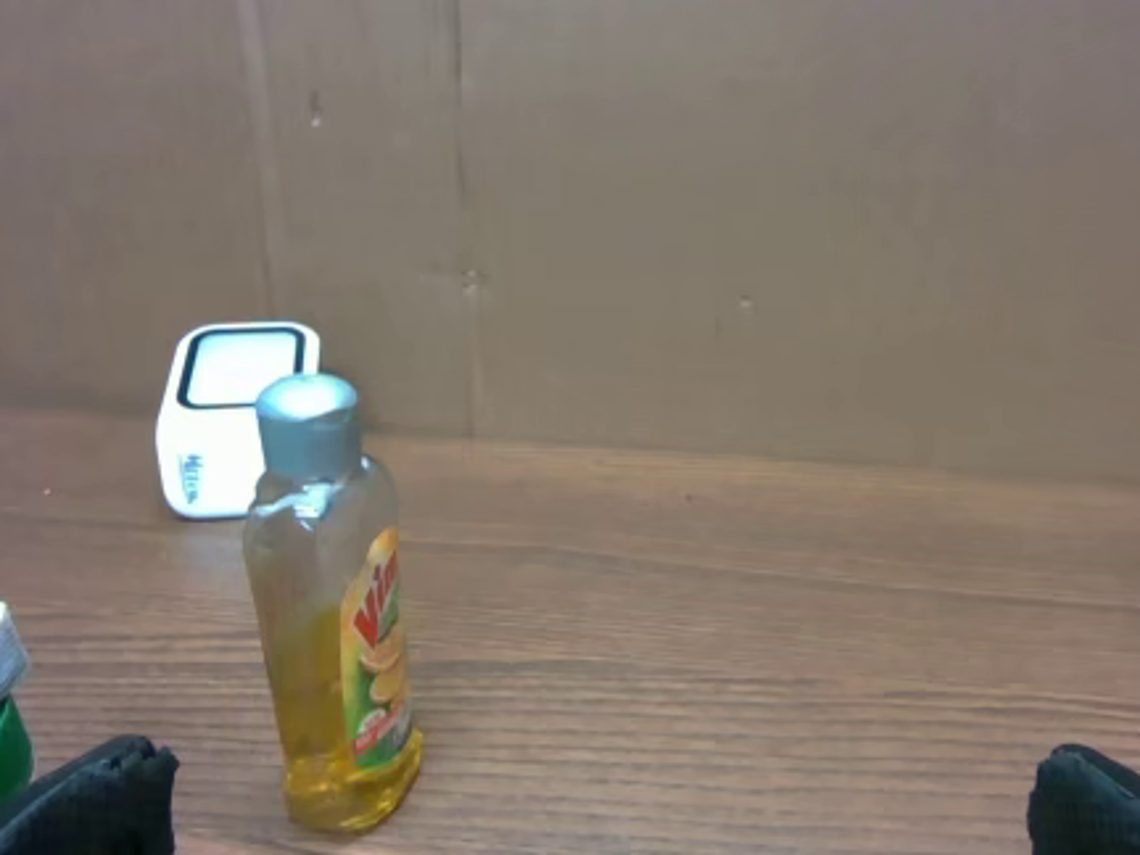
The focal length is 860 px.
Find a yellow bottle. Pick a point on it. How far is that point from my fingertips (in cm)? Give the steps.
Where the fingertips would meet: at (620, 785), depth ≈ 9.5 cm
Yellow bottle: at (323, 513), depth ≈ 27.0 cm
Ahead = object depth − fingertip depth = 27.0 − 9.5 = 17.5 cm
Right of the fingertips ≈ -9.4 cm
Down from the fingertips ≈ -2.1 cm
Straight-line distance = √(ahead² + right² + down²) = √(17.5² + (-9.4)² + (-2.1)²) = 20.0 cm
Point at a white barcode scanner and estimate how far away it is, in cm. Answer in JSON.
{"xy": [236, 357], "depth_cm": 54.7}
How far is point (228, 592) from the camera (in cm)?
45.2
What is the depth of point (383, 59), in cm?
54.4
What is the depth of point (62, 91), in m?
0.577
